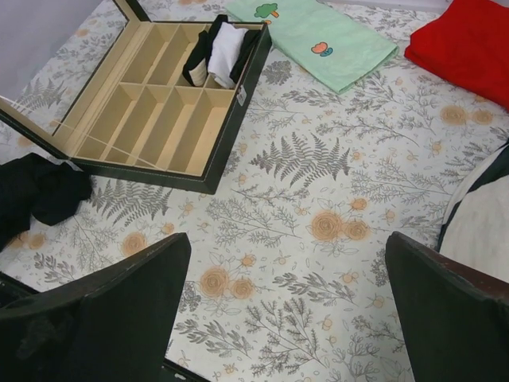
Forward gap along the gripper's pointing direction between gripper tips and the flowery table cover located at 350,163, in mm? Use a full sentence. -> The along-axis distance from the fingertips to the flowery table cover located at 350,163 works out to 287 millimetres.
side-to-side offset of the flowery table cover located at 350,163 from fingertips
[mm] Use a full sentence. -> The left/right gap between the gripper fingers and the flowery table cover located at 350,163 measures 95 millimetres right.
